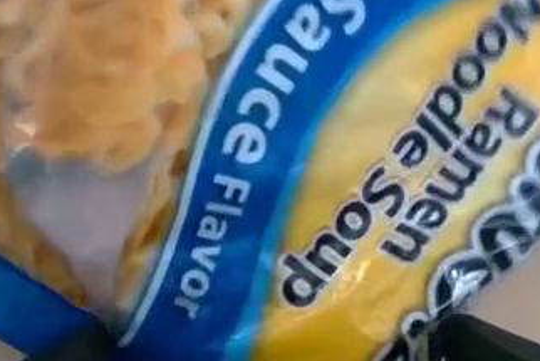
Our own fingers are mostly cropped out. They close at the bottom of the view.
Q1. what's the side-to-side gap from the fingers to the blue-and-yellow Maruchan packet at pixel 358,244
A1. right by 1.2cm

